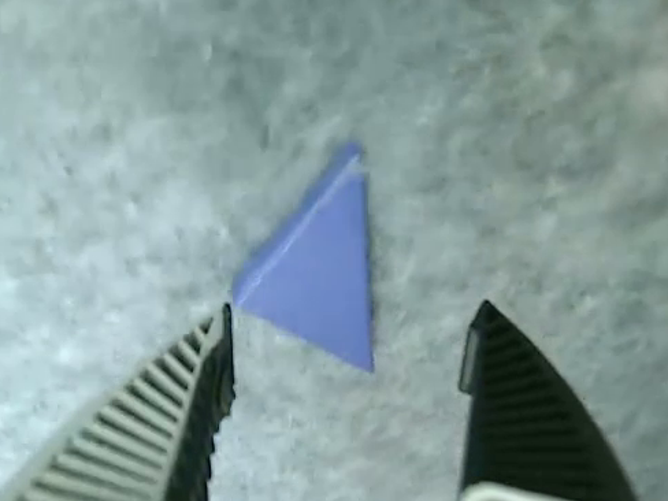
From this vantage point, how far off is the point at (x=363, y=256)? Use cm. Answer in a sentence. I'd say 16.3 cm.
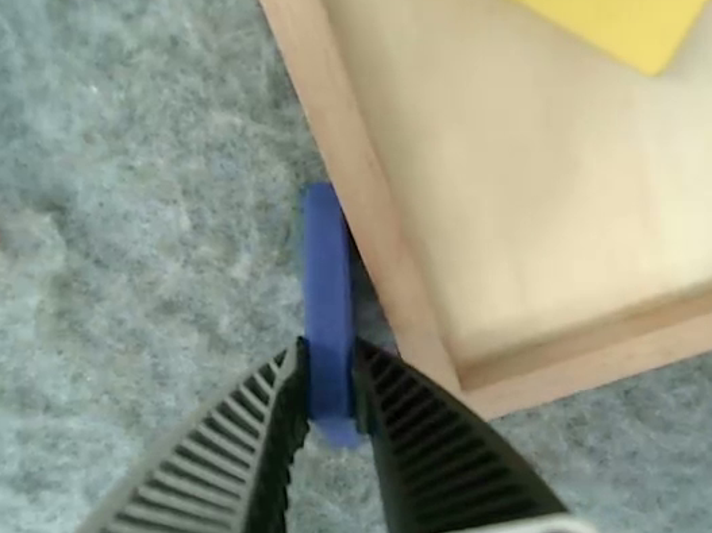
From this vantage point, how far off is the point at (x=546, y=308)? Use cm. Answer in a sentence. I'd say 13.6 cm.
